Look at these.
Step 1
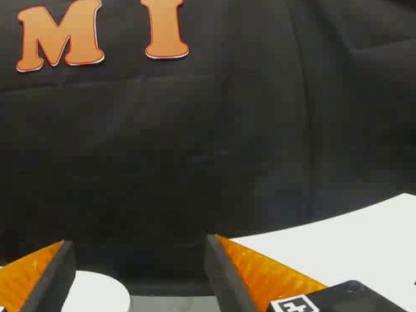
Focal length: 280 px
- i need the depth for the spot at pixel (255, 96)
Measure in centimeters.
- 106.4 cm
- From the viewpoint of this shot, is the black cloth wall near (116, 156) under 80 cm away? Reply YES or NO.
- NO
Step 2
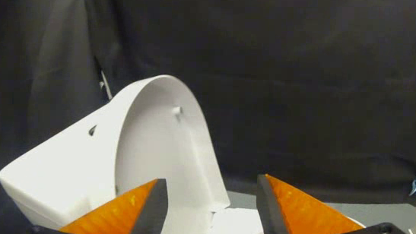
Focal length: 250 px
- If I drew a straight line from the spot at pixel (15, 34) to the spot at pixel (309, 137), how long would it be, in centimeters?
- 131.3 cm
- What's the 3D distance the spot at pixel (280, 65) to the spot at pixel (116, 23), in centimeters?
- 75.2 cm
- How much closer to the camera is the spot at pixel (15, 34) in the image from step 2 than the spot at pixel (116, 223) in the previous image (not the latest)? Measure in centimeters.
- 36.2 cm
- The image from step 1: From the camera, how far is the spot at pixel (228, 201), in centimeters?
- 111.4 cm
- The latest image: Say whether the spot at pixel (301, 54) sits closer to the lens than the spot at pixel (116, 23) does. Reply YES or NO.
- YES
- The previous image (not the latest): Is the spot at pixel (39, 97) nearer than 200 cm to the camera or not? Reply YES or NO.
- YES
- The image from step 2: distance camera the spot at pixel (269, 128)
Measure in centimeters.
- 103.7 cm
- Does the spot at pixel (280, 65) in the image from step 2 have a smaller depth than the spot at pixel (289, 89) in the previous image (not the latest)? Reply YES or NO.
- YES
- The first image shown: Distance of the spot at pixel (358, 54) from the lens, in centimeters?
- 98.9 cm
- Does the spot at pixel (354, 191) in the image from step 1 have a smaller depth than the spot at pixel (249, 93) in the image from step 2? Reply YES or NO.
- NO
